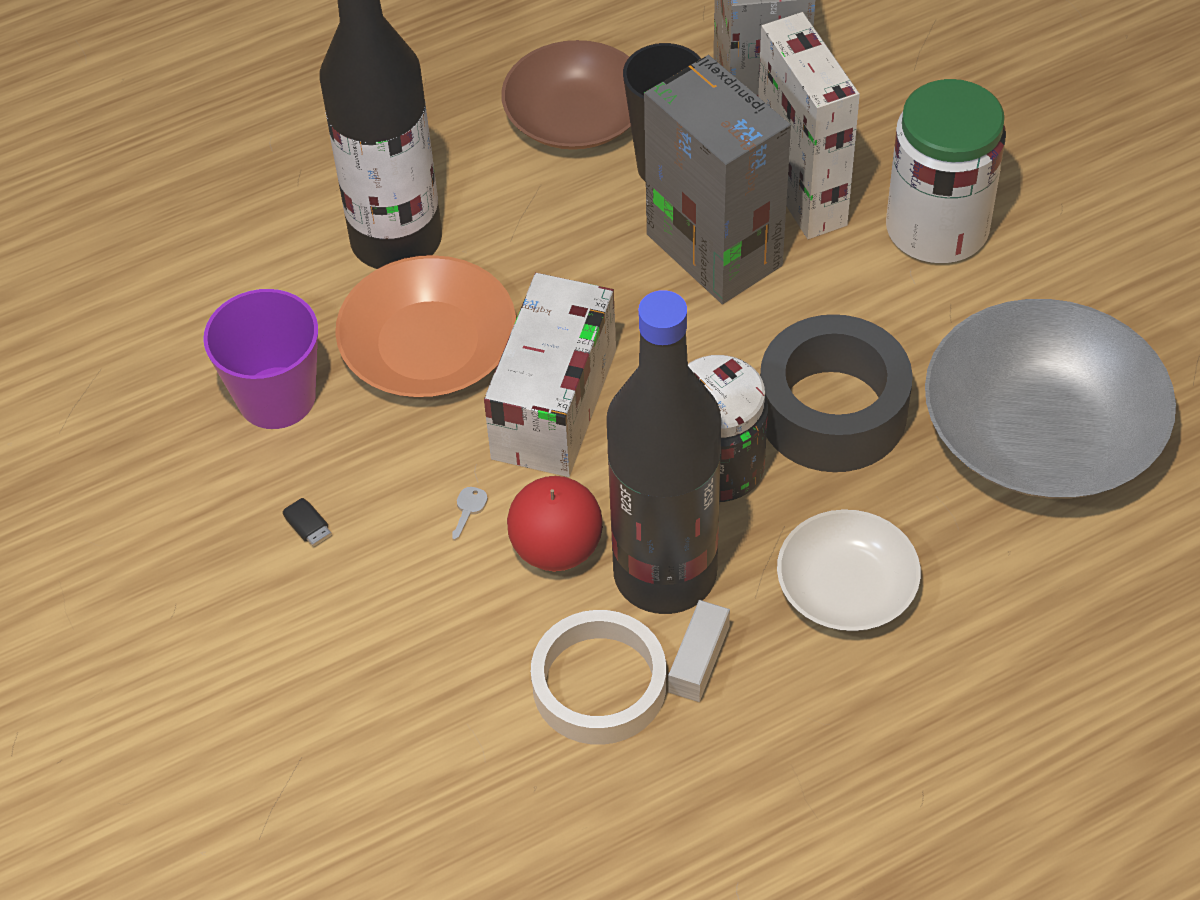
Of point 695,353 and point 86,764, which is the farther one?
point 695,353

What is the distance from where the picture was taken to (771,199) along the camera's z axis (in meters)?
1.690

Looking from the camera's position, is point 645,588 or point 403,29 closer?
point 645,588

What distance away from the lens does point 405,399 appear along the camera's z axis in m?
1.704

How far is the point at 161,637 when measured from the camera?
1586mm

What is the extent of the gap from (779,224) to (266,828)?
0.611 metres

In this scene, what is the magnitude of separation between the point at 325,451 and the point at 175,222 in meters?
0.273

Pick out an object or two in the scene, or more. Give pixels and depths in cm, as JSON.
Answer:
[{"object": "plug", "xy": [307, 522], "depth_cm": 162.9}, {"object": "box", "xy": [551, 374], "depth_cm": 161.6}]

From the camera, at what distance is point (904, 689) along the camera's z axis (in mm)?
1544

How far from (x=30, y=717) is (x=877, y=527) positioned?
0.619m

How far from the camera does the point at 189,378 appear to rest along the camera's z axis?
172.2cm

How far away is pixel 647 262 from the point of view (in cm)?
177.7

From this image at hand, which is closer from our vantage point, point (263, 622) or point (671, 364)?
point (671, 364)

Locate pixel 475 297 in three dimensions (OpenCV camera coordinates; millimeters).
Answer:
(-99, -121, 1746)

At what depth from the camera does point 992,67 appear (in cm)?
189.2

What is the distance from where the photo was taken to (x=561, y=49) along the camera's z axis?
6.182 ft

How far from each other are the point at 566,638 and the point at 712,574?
0.115 metres

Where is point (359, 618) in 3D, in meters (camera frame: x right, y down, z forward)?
(-0.174, 0.122, 1.590)
